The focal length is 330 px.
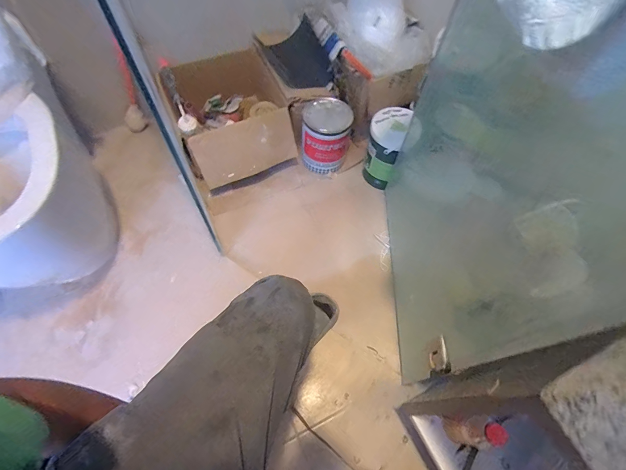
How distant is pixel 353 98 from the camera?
44.36 inches

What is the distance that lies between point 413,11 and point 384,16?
0.742ft

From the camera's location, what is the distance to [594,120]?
811 mm

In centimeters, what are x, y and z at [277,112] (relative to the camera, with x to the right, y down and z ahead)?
(-11.6, -40.6, 109.3)

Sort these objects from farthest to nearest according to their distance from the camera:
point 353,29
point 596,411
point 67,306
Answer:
point 353,29 > point 67,306 > point 596,411

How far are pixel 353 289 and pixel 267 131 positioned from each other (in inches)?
23.49

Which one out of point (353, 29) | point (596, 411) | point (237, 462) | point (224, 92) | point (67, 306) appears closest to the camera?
point (596, 411)

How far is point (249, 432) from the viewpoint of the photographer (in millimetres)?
379

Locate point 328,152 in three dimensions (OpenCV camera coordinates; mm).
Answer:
(54, -290, 1154)

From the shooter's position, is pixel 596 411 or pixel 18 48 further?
pixel 18 48

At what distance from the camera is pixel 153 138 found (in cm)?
136.7

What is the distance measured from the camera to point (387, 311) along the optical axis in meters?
0.992

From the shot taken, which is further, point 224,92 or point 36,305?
point 224,92

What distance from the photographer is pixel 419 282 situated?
977 mm

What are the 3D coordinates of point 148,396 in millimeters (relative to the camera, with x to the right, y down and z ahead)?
(-191, 188, 381)

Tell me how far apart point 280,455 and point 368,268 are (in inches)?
22.04

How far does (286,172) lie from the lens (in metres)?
1.203

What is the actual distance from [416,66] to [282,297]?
3.254ft

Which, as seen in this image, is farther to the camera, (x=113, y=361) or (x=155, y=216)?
(x=155, y=216)

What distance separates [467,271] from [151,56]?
3.932ft

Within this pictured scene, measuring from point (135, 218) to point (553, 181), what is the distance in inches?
47.70

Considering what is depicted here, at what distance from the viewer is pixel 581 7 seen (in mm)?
211

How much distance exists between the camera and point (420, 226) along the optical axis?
3.354ft
